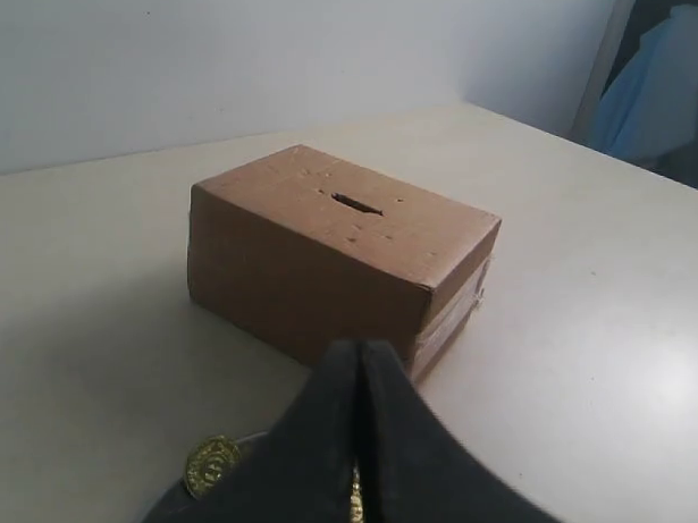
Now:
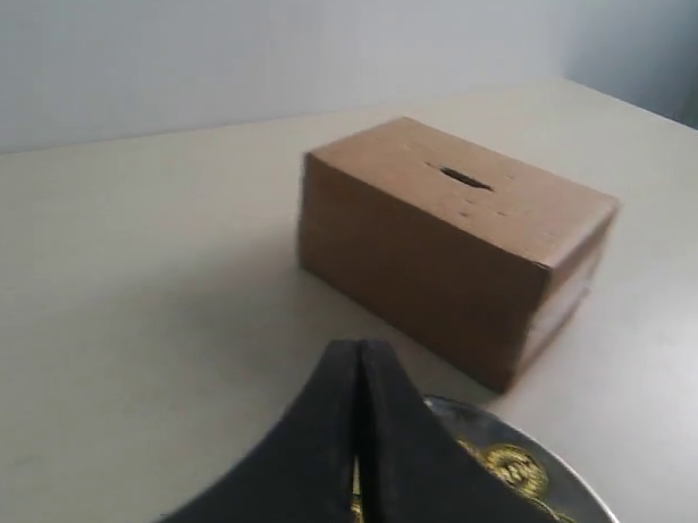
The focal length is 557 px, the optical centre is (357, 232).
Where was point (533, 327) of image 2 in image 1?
[422, 345]
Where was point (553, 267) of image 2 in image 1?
[435, 287]
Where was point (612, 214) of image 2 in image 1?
[495, 231]
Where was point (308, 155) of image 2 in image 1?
[195, 189]
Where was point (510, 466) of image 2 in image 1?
hidden
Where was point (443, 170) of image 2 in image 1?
[334, 197]
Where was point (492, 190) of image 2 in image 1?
[381, 214]
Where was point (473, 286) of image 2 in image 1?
[364, 310]
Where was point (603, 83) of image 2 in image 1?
[498, 104]
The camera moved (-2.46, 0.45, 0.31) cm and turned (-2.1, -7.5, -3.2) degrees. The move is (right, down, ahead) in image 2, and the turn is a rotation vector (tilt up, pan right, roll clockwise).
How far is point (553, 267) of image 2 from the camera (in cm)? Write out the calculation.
Match in image 1: (435, 287)
Lens distortion: small
With the camera's turn undone = (435, 287) rotated by (2.1, 7.5, 3.2) degrees = (508, 274)
Disparity in x = 508 - 553 = -45 px
Pixels from centre = 508 - 357 = 151 px
Depth = (focal length · move right - pixels from centre · move ahead) / disparity = (557 · (-2.46) - 151 · 0.31) / (-45) = (-1370.22 - 46.81) / (-45) = -1417.03 / (-45) = 31.5 cm
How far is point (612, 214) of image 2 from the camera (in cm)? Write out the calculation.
Match in image 1: (495, 231)
Lens distortion: small
With the camera's turn undone = (495, 231) rotated by (2.1, 7.5, 3.2) degrees = (576, 220)
Disparity in x = 576 - 612 = -36 px
Pixels from centre = 576 - 357 = 219 px
Depth = (focal length · move right - pixels from centre · move ahead) / disparity = (557 · (-2.46) - 219 · 0.31) / (-36) = (-1370.22 - 67.89) / (-36) = -1438.11 / (-36) = 39.9 cm
